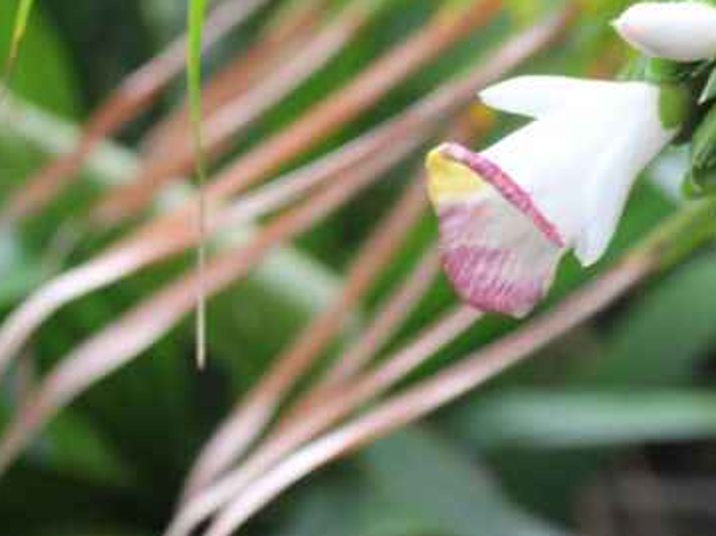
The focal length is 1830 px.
Query: Set the gripper width for the white flower at (540, 185): how wide is it? Give it in inches.
Result: 1.3
Query: Can you tell how far the white flower at (540, 185) is from the camera? Give it in inches.
Result: 12.1
